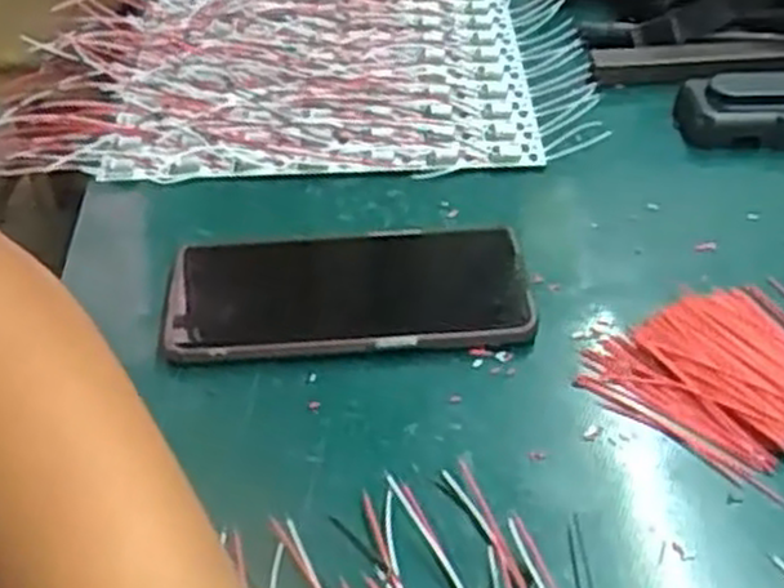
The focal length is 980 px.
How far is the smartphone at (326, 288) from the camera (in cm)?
45.6
